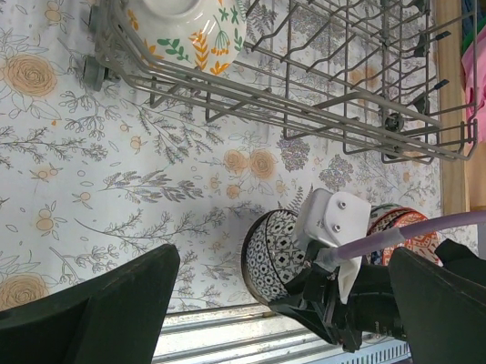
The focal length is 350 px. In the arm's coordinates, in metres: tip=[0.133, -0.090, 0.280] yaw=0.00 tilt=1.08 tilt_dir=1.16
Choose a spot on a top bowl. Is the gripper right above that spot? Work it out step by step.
Top bowl: at (187, 16)
Spot straight below the gripper: (127, 229)
Gap right in the picture ≈ 0.016 m
Gap up in the picture ≈ 0.181 m
Picture right, in the arm's axes = (cos(yaw), sin(yaw)) = (cos(0.00), sin(0.00)) = (1.000, 0.000)
Picture up, in the arm's axes = (-sin(yaw), cos(yaw)) = (0.000, 1.000)
Move = gap right × picture right + gap up × picture up = 0.016 × (1.000, 0.000) + 0.181 × (0.000, 1.000) = (0.016, 0.181) m
Goal = tip + move = (0.133, -0.090) + (0.016, 0.181) = (0.149, 0.091) m
Length of the move = √(0.016² + 0.181²) = 0.182 m
Lined up (within 0.02 m)? 0.182 ≥ 0.02, so no
